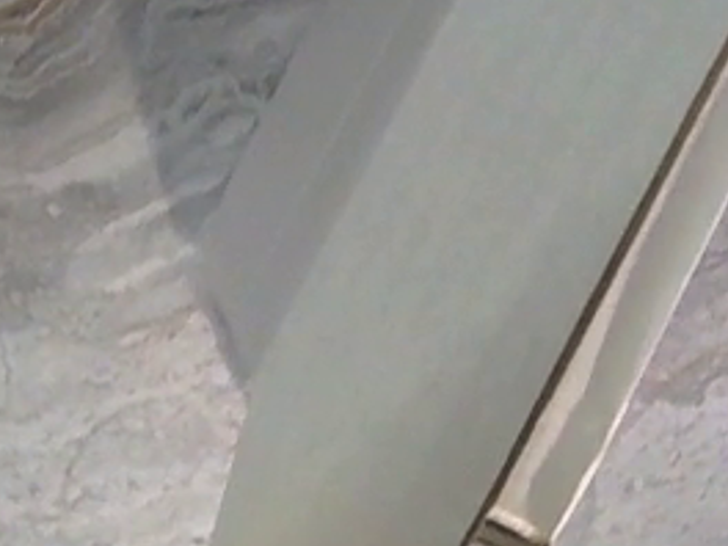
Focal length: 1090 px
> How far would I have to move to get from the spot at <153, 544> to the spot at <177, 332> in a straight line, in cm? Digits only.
4.5
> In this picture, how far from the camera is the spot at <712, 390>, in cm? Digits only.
24.1
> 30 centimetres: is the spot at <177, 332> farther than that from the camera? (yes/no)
No.
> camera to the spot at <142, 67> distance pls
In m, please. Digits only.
0.213
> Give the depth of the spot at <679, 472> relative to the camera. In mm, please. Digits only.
242
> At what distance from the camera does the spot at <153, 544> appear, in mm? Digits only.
224
